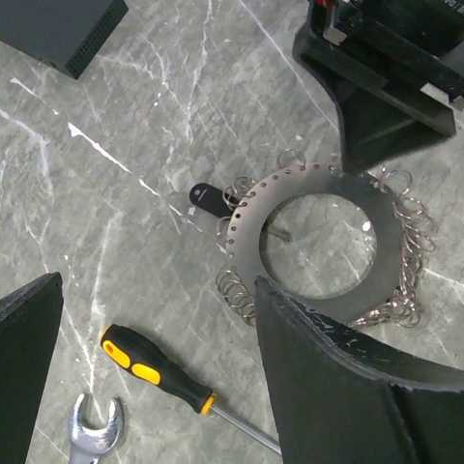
From the viewpoint of someone facing the lens, which side is the silver wrench @ (91, 442) on when compared to the screwdriver shaft @ (233, 420), left or right? Return JSON.
Answer:
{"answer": "right"}
To come at the screwdriver shaft @ (233, 420) from its side facing the gripper, should you approach it from its right or left, in the camera's view? Return JSON.
Answer:
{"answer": "left"}
Should a person facing the camera turn left to look at the silver wrench @ (91, 442)? Return JSON.
Answer:
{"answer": "no"}
